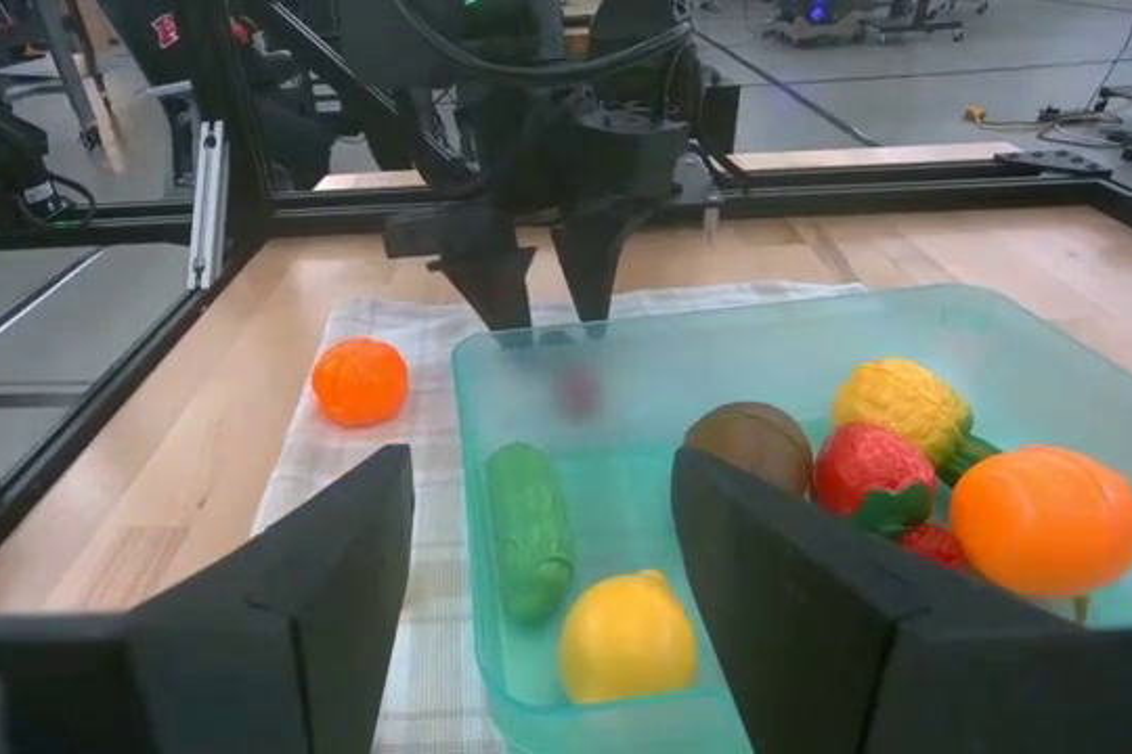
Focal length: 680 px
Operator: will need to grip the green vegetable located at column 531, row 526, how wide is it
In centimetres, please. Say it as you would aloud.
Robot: three centimetres
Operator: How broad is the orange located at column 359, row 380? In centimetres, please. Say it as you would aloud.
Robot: five centimetres
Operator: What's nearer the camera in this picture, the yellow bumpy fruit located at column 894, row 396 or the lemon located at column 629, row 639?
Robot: the lemon
